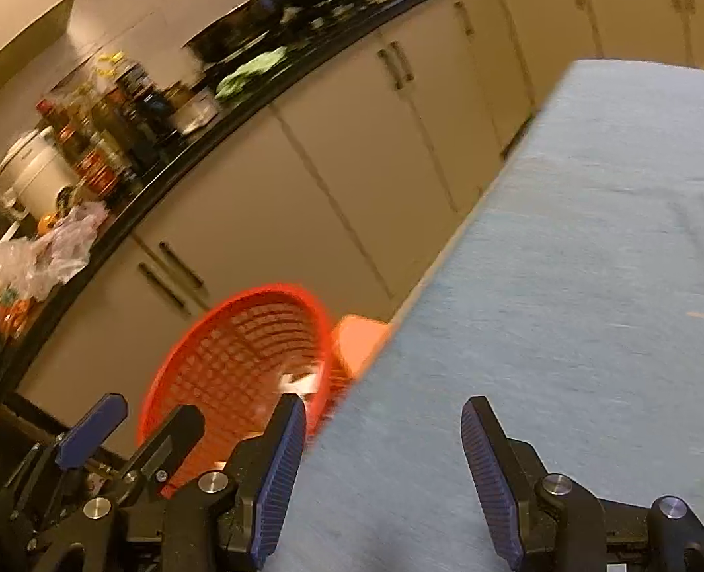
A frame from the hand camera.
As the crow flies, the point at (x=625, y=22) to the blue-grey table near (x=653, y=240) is 54.8 inches.
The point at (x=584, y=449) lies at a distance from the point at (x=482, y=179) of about 54.2 inches.
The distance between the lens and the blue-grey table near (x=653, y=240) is 8.2 inches.
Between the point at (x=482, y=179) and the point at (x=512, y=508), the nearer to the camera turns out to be the point at (x=512, y=508).
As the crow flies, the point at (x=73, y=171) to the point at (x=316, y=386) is 34.7 inches.
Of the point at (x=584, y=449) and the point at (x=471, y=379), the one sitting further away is the point at (x=471, y=379).
